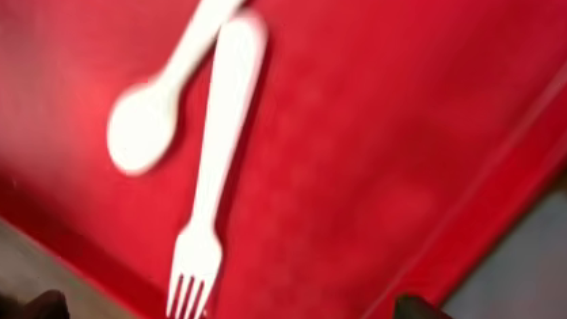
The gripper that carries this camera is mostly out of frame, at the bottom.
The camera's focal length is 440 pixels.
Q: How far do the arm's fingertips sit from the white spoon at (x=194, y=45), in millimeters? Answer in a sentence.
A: The white spoon at (x=194, y=45) is 146 mm away.
